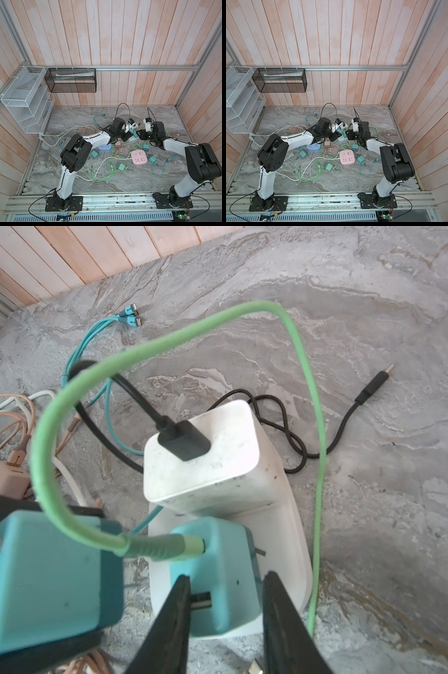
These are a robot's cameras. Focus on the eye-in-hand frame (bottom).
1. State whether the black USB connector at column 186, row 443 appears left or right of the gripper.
left
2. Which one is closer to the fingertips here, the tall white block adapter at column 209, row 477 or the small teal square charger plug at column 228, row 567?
the small teal square charger plug
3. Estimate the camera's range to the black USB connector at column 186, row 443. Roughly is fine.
10 cm
